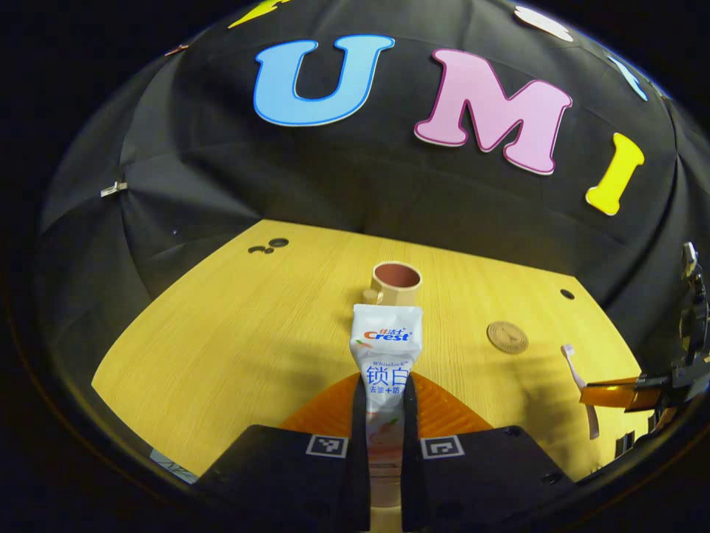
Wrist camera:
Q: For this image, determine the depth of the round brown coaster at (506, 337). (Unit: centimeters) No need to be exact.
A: About 35 centimetres
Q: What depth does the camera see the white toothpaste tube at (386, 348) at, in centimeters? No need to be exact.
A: About 13 centimetres
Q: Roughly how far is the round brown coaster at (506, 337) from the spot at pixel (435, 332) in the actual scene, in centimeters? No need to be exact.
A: About 14 centimetres
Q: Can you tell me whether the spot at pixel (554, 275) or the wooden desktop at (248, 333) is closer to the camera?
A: The wooden desktop at (248, 333)
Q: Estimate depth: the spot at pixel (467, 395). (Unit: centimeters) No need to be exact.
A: About 25 centimetres
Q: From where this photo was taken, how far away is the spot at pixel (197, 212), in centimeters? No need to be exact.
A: About 62 centimetres
